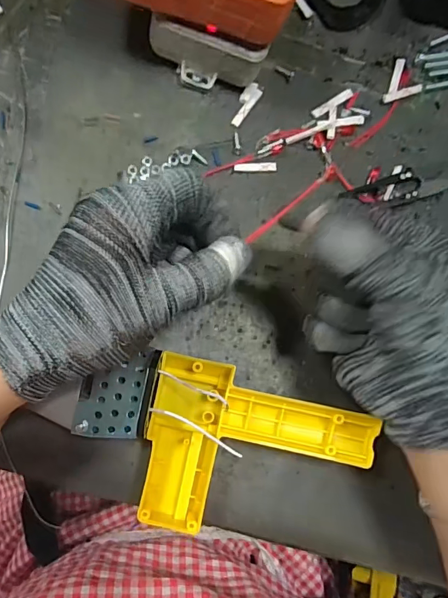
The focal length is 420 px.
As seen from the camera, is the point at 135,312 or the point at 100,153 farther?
the point at 100,153

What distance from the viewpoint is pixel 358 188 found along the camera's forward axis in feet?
1.14

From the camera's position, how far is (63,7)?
33.0cm

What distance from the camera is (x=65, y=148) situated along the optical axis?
31.4 cm

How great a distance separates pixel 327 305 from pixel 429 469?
109 mm

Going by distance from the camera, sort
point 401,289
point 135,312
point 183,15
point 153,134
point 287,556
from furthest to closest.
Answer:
point 287,556 > point 153,134 > point 183,15 > point 401,289 > point 135,312

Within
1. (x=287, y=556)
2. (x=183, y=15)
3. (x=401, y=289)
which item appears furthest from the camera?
(x=287, y=556)

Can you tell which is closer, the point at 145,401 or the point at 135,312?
the point at 135,312

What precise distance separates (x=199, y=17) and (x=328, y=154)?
12.1 cm

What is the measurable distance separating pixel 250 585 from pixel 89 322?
0.21 meters

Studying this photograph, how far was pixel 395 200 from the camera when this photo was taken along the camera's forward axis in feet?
1.16

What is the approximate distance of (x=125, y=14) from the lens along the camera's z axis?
0.33 m

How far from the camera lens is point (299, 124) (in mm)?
348

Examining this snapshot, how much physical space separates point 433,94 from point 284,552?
1.250 ft

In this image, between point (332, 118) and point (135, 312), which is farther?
point (332, 118)

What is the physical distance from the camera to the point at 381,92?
364 millimetres

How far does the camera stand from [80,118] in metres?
0.32

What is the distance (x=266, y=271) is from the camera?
0.33m

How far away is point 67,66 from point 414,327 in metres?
0.28

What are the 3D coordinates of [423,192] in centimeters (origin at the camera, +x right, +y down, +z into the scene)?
(13.3, -6.4, 35.7)

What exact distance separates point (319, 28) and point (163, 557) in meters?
0.39

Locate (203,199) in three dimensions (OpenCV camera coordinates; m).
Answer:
(-0.014, -0.043, 0.225)

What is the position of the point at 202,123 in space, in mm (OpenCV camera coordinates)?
(-22, -113, 335)
